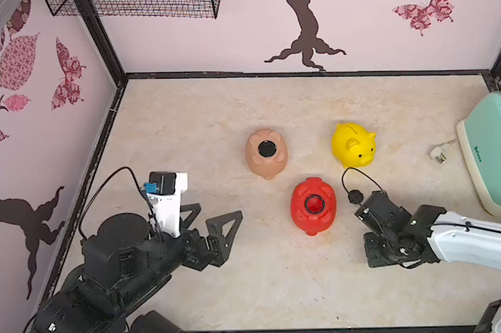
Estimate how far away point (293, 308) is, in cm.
81.1
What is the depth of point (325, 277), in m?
0.854
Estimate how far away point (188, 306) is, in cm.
81.2
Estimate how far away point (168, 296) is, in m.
0.834
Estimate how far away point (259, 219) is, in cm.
93.3
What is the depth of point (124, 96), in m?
1.193
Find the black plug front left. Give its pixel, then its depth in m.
(266, 148), 0.951 m
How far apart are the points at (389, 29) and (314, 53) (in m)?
0.234
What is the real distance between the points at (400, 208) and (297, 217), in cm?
23.7
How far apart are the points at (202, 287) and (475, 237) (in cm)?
56.8
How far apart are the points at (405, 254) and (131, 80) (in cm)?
97.4
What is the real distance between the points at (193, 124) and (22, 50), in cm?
43.5
